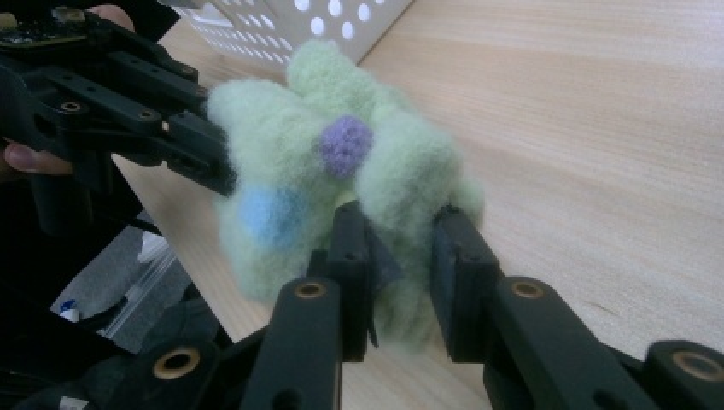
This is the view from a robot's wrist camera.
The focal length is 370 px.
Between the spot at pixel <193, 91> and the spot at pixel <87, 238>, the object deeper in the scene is the spot at pixel <87, 238>.
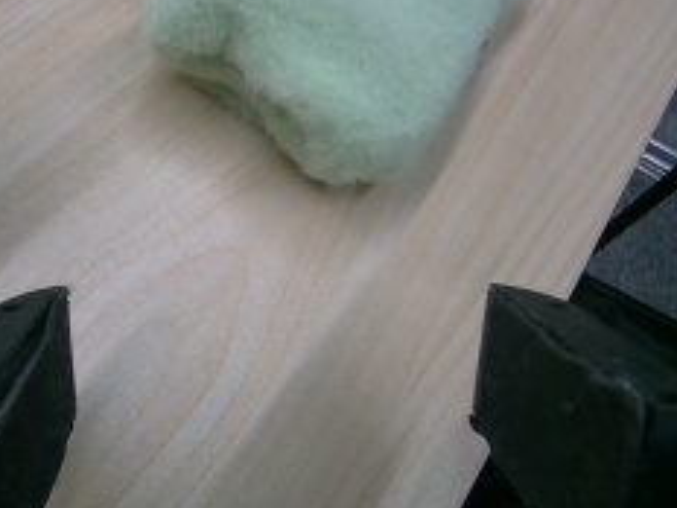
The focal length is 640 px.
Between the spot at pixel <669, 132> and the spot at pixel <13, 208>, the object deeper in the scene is the spot at pixel <669, 132>.
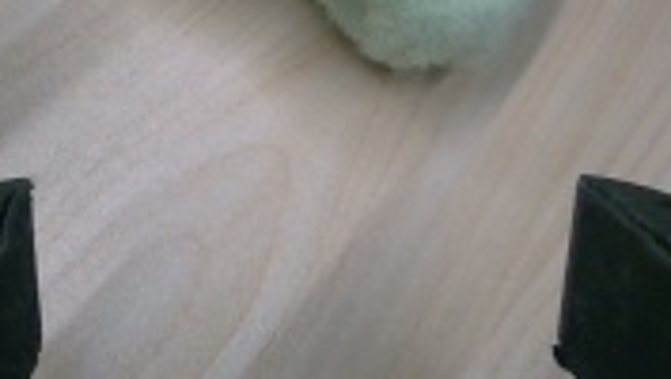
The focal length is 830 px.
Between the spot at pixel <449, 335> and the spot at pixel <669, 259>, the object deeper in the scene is the spot at pixel <449, 335>.
